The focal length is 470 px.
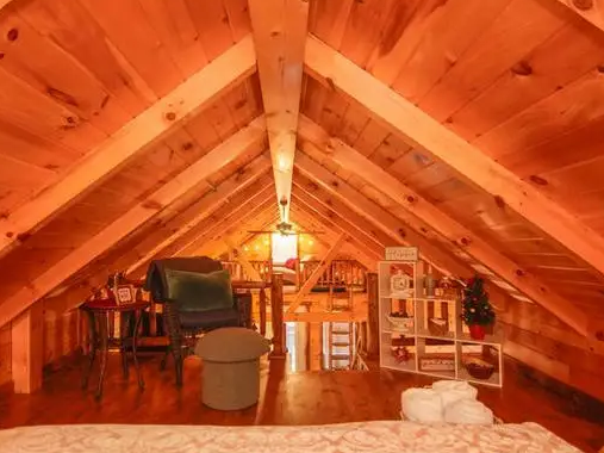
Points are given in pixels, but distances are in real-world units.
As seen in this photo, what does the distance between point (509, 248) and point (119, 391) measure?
3.25 metres

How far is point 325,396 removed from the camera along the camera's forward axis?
388 cm

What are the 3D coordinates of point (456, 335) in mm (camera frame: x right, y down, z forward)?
(1441, 1017, 4431)

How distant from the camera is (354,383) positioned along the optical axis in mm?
4277

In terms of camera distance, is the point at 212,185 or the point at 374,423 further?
the point at 212,185

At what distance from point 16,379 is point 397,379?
10.8 ft

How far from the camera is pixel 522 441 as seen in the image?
4.10 ft

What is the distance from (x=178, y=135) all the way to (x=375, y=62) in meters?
1.45

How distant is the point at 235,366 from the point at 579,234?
2448mm

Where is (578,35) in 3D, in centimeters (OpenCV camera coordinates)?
(76, -53, 132)

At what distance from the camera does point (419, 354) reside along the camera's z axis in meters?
4.68

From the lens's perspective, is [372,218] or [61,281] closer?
[61,281]

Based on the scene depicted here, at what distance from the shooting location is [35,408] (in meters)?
3.39

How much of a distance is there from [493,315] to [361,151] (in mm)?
2032

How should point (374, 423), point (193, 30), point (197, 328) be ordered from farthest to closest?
1. point (197, 328)
2. point (193, 30)
3. point (374, 423)

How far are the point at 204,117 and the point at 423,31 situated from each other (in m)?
1.65

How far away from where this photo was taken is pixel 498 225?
9.78 feet

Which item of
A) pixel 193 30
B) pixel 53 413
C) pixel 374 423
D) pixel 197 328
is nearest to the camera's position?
pixel 374 423

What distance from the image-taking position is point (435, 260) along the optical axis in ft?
16.2

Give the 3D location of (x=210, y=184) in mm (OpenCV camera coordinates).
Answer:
(-862, -396, 4362)

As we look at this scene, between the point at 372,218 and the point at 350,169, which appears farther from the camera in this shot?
the point at 372,218

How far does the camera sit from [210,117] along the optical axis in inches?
118

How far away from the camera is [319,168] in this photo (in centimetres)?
447
